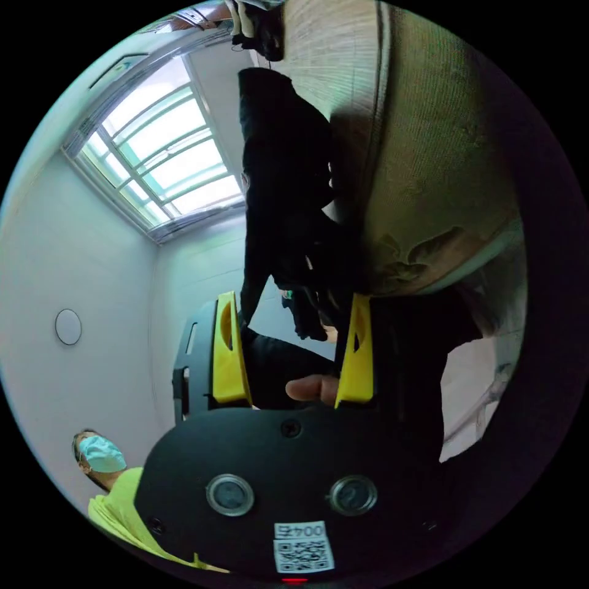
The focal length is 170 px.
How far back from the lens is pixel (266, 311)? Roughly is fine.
2.3 meters.

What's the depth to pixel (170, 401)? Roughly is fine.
2.2 meters.

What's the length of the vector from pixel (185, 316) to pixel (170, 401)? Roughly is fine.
1.6 meters.

